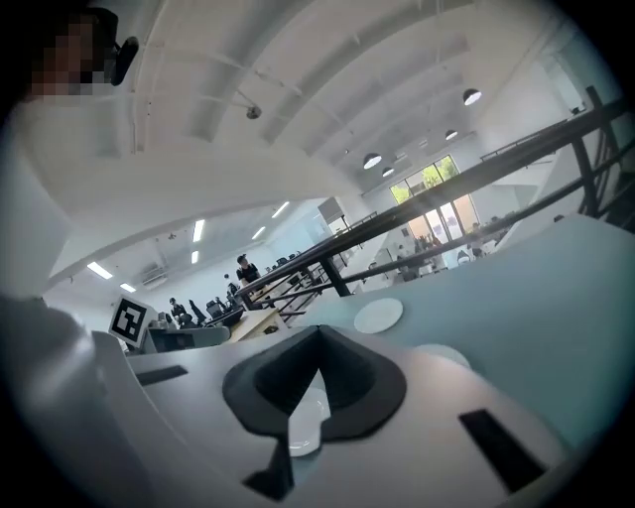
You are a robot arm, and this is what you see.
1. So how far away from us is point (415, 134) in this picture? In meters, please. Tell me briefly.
Point (415, 134) lies at roughly 4.066 meters from the camera.
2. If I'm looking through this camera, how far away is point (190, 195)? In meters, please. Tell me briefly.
Relative to the camera, point (190, 195) sits at a depth of 1.646 meters.
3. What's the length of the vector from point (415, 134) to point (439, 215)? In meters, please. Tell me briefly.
The distance from point (415, 134) to point (439, 215) is 3.574 meters.
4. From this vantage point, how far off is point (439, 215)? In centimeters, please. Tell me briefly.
Point (439, 215) is at a depth of 557.2 centimeters.
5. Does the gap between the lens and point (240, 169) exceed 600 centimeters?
no
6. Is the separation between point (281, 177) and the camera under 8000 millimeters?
yes
